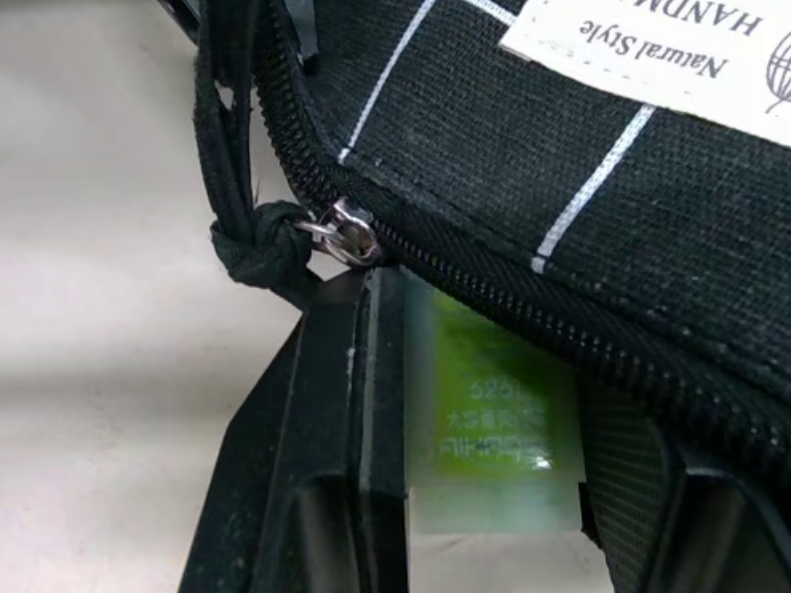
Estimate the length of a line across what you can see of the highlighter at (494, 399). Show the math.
True span ≈ 2.5 cm
Edge pixels: (494, 325), (494, 531)
Apparent span = 531 - 325 = 206 px
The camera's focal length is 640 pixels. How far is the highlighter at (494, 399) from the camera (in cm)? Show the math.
Depth = focal length × true span / apparent span = 640 × 2.5 / 206 = 7.8 cm
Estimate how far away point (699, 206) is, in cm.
6.9
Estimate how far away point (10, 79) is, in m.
0.164
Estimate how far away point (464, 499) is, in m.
0.076
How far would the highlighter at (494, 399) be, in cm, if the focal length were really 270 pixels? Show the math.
Depth = focal length × true span / apparent span = 270 × 2.5 / 206 = 3.3 cm
